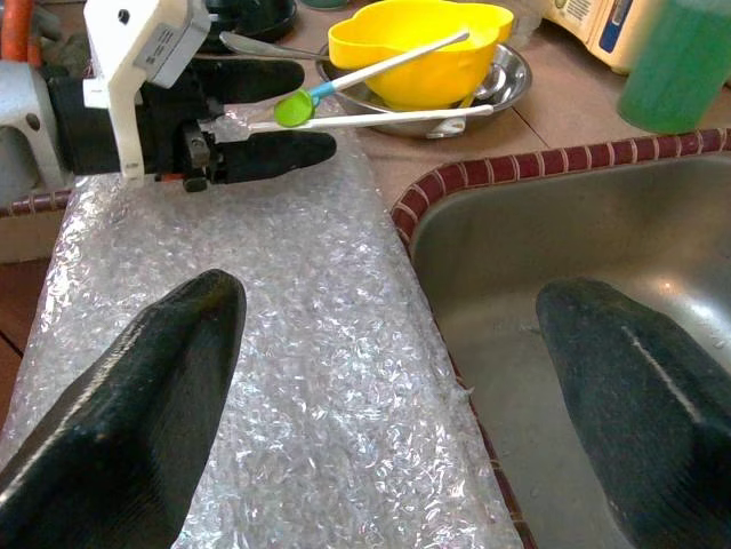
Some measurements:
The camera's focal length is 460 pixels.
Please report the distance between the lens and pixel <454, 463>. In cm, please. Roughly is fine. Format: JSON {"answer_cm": 16}
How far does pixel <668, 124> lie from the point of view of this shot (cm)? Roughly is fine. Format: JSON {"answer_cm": 34}
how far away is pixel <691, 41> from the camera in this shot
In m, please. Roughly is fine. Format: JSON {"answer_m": 0.30}
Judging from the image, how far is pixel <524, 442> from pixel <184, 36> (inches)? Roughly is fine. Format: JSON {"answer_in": 13}
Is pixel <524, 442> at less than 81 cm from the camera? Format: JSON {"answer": true}
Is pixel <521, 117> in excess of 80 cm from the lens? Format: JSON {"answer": false}
